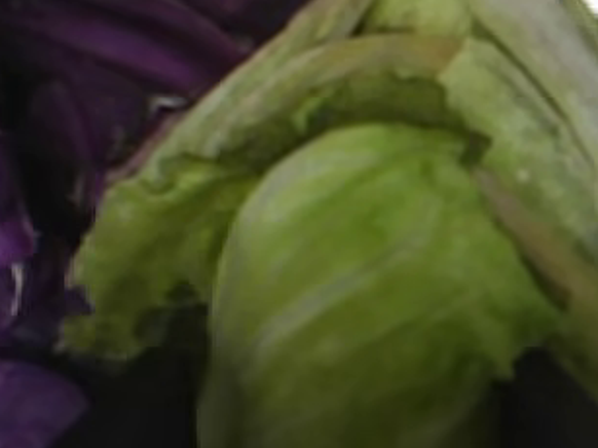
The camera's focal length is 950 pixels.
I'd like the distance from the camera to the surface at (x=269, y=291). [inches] approximately 4.5 inches
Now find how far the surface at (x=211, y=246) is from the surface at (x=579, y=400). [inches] approximately 2.0 inches
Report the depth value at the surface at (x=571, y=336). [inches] approximately 4.9 inches
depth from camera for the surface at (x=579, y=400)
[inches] approximately 4.0 inches
